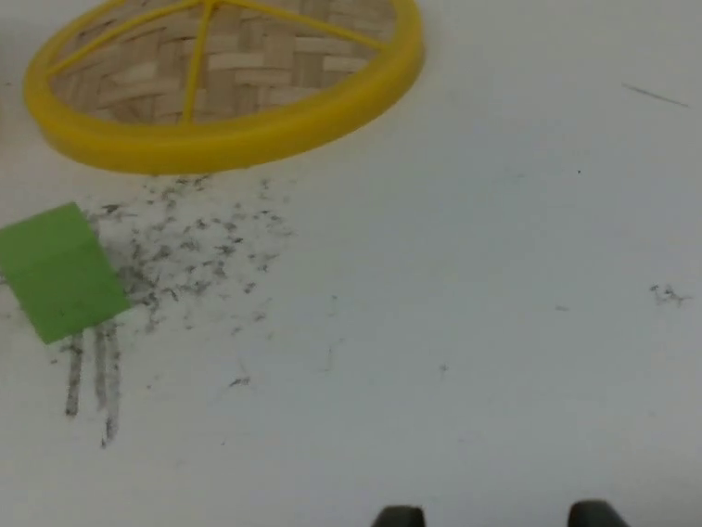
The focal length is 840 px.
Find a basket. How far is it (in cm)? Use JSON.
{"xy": [181, 86], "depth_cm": 41.9}
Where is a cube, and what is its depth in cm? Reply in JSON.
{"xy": [54, 263], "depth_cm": 31.2}
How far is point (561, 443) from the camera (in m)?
0.272
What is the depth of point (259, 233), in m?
0.369
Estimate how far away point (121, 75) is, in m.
0.432
